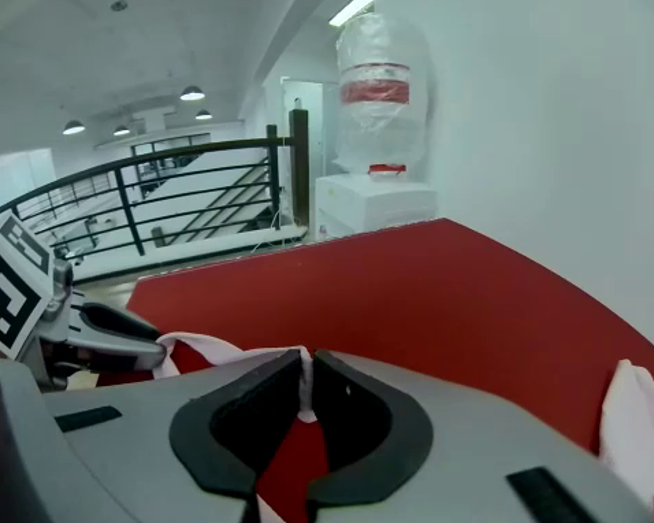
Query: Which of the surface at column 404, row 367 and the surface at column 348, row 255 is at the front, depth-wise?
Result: the surface at column 404, row 367
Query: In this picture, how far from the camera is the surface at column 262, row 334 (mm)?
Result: 223 mm
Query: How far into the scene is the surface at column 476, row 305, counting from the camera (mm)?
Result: 270 mm
